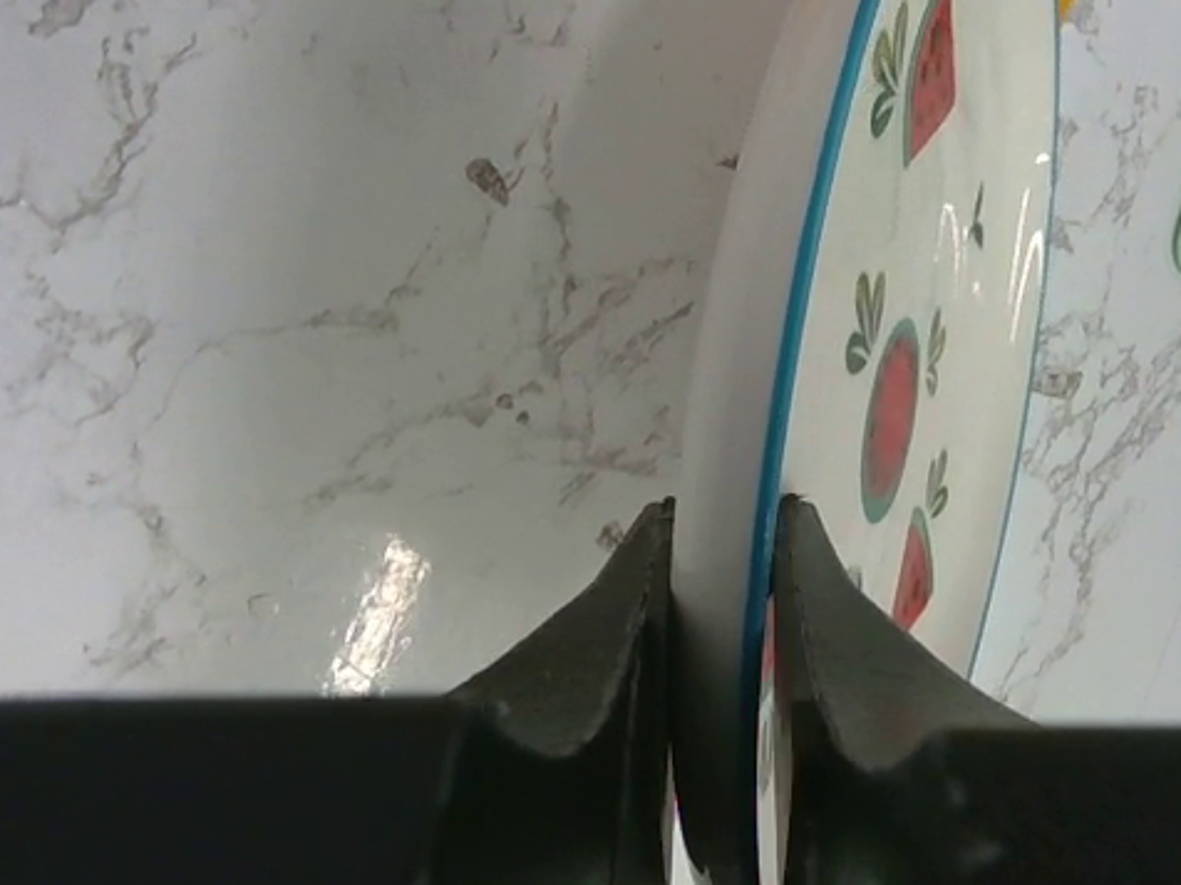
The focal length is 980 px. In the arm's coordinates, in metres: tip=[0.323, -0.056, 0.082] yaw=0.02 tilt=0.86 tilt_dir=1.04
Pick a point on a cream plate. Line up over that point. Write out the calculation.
Cream plate: pixel (911, 256)
Going straight down, the gripper lands at: (551, 442)
Offset right in the image ≈ 0.067 m
Offset up in the image ≈ 0.040 m
Image right, in the arm's axes = (cos(yaw), sin(yaw)) = (cos(0.02), sin(0.02)) = (1.000, 0.020)
Image up, in the arm's axes = (-sin(yaw), cos(yaw)) = (-0.020, 1.000)
Move = offset right * image right + offset up * image up = 0.067 * (1.000, 0.020) + 0.040 * (-0.020, 1.000) = (0.066, 0.041) m
Target = tip + move = (0.323, -0.056) + (0.066, 0.041) = (0.389, -0.015) m
Distance to move = sqrt(0.066^2 + 0.041^2) = 0.078 m
Lined up before moving (within 0.02 m)? 0.078 >= 0.02, so no
